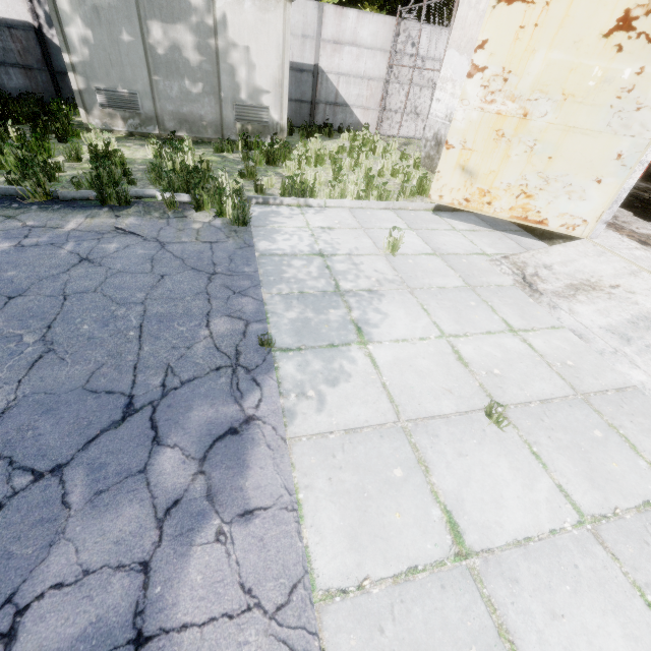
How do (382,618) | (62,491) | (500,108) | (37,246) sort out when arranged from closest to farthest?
1. (382,618)
2. (62,491)
3. (37,246)
4. (500,108)

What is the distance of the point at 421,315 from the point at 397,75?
1331cm

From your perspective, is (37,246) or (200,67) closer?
(37,246)

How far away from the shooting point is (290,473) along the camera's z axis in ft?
7.66

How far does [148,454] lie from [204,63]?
33.1 feet

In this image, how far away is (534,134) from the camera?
519 centimetres

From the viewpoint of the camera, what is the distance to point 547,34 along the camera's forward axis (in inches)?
179

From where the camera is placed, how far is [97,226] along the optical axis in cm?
481

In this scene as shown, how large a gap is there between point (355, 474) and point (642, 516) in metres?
2.15

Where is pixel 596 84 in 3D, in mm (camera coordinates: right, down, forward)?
(3865, -3430, 4641)

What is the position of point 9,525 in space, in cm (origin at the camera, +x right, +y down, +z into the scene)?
(-184, 117, 190)

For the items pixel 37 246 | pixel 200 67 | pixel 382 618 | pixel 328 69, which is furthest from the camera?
pixel 328 69

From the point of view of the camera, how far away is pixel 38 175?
5.05 m

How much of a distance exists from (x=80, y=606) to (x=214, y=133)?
423 inches

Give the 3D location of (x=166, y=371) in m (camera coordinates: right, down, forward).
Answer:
(-1.42, 0.41, 2.90)

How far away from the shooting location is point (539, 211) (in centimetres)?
574

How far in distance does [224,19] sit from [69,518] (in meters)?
10.7

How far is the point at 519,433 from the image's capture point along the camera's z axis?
2844 millimetres

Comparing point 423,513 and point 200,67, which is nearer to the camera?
point 423,513

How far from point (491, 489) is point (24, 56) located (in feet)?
53.7

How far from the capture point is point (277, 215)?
19.6 ft

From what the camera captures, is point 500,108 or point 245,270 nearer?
point 245,270

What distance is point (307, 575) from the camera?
6.20 feet
